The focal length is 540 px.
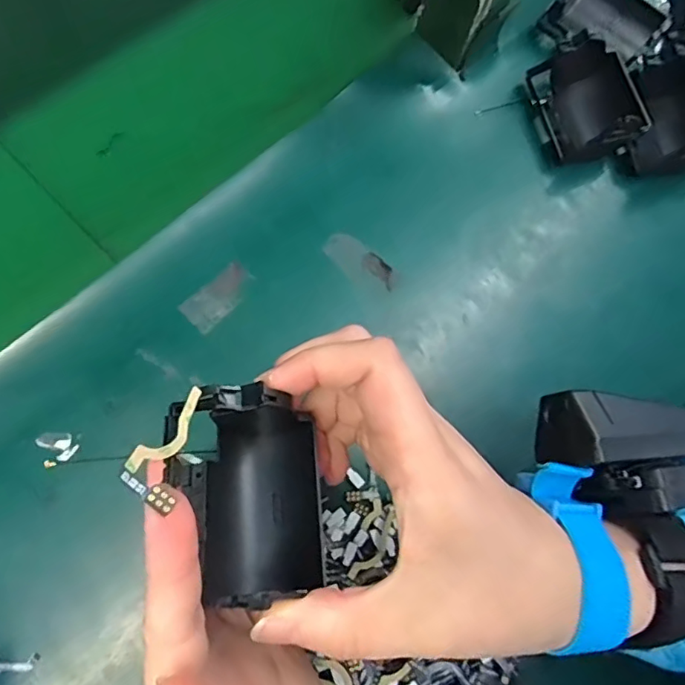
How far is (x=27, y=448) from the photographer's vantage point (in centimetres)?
26.2

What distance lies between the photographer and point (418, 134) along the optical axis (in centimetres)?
35.9

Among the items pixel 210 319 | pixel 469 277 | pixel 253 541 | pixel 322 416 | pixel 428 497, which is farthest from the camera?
pixel 469 277

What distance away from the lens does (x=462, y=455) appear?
0.615 feet

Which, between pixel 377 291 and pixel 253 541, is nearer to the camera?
pixel 253 541

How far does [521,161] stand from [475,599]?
29.1 cm

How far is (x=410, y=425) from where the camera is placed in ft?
0.580

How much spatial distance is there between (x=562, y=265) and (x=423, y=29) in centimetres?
18.0

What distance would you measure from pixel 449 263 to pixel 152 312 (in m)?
0.177

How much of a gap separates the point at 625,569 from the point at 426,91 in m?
0.300

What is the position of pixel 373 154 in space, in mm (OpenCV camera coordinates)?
(19, -121, 352)

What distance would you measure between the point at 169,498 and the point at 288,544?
72 millimetres

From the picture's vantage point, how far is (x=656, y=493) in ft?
0.693

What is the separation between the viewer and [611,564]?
0.205 meters

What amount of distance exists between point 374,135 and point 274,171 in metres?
0.073

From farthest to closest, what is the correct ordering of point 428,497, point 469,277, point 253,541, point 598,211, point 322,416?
point 598,211, point 469,277, point 322,416, point 253,541, point 428,497

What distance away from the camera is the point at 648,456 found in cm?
21.7

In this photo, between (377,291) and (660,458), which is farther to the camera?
(377,291)

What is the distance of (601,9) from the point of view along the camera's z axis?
402 millimetres

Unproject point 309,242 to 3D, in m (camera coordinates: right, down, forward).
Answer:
(-0.021, -0.060, 0.325)

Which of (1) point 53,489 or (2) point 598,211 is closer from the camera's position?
(1) point 53,489

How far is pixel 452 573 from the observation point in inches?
6.86

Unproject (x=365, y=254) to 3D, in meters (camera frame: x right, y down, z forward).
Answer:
(0.013, -0.053, 0.329)
